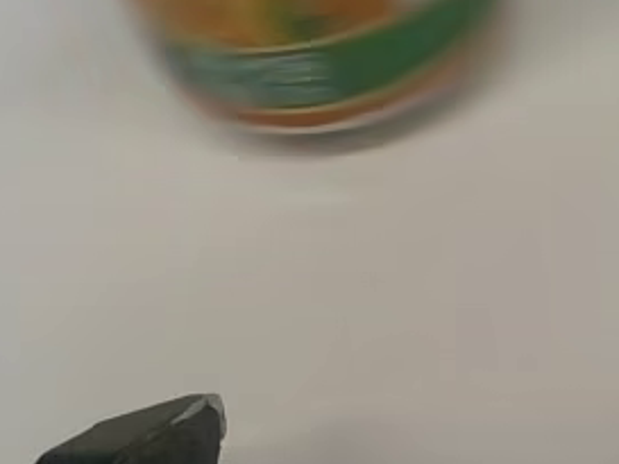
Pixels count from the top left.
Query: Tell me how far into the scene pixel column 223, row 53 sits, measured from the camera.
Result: 13 centimetres.
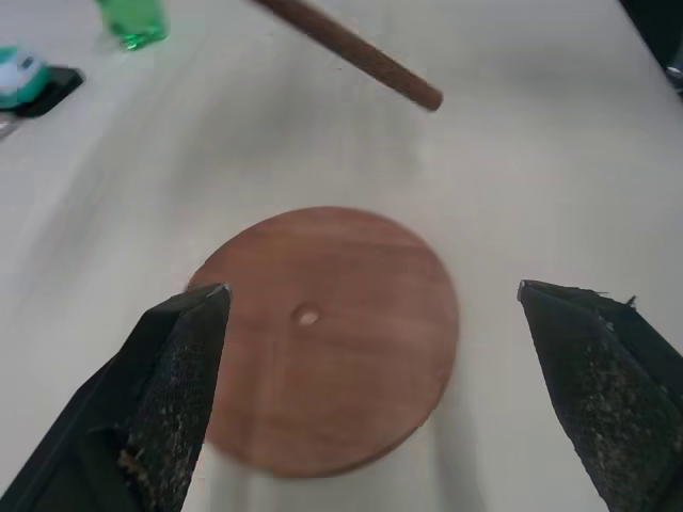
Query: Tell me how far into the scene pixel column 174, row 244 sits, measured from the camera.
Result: 26 centimetres.
